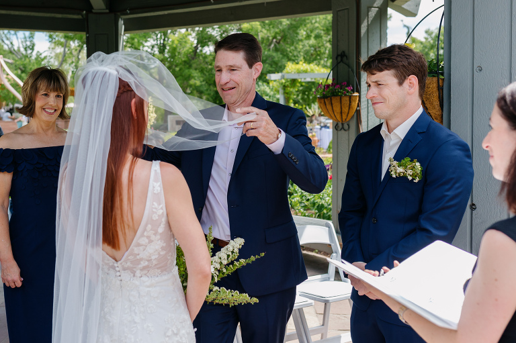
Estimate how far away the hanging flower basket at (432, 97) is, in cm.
249.2
